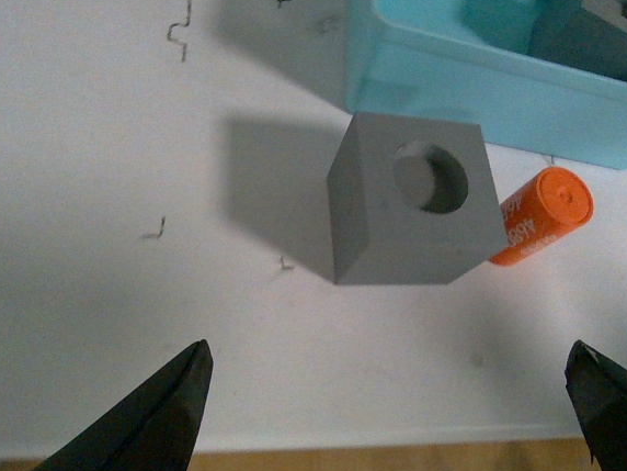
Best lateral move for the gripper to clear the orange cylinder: left.
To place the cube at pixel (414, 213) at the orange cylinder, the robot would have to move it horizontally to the right in the image.
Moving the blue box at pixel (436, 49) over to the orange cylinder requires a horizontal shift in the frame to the right.
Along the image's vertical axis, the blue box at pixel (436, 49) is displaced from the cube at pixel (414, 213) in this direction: up.
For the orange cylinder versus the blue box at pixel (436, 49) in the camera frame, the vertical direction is down.
